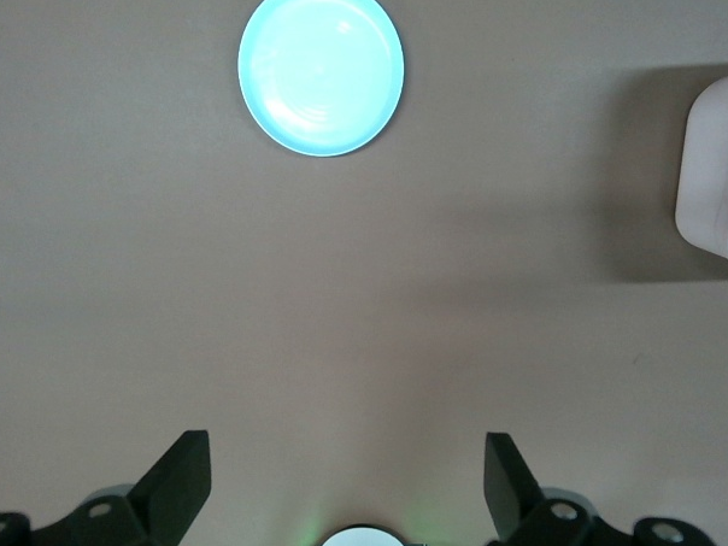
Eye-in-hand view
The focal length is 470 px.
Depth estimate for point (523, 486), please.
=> It's about 11.5 centimetres away.
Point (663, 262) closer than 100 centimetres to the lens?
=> Yes.
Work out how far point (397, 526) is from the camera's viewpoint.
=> It's about 69.4 centimetres away.
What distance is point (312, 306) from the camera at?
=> Estimated at 61.4 centimetres.
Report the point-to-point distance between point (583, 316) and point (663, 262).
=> 12.0 centimetres
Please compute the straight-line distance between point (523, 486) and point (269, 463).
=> Around 62.7 centimetres, point to point.
